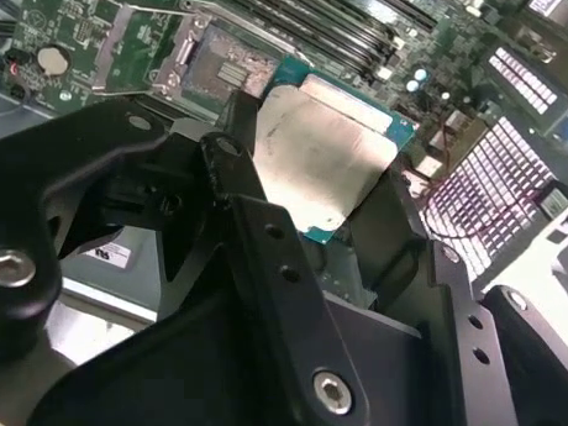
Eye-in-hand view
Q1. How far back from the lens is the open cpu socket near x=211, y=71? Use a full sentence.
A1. The z-distance from the camera to the open cpu socket near x=211, y=71 is 33.5 cm.

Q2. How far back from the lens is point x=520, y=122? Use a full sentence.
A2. The z-distance from the camera to point x=520, y=122 is 29.6 cm.

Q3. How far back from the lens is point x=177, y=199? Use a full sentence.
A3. The z-distance from the camera to point x=177, y=199 is 10.9 cm.

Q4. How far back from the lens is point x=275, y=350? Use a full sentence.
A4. The z-distance from the camera to point x=275, y=350 is 6.7 cm.

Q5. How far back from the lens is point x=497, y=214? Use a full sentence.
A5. The z-distance from the camera to point x=497, y=214 is 28.4 cm.

